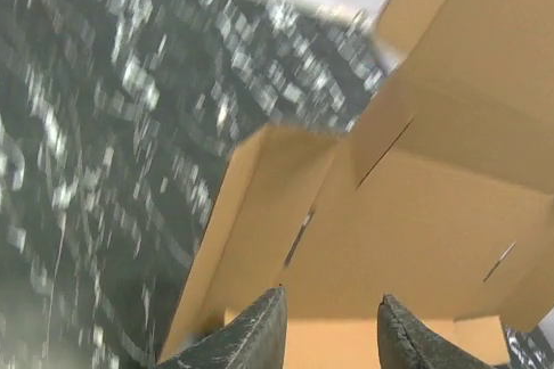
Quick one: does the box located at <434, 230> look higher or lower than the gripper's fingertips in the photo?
higher

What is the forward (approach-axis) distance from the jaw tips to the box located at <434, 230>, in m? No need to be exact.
0.18 m

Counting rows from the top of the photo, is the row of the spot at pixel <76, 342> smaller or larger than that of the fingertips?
larger

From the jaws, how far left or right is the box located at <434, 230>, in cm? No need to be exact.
9 cm to the right

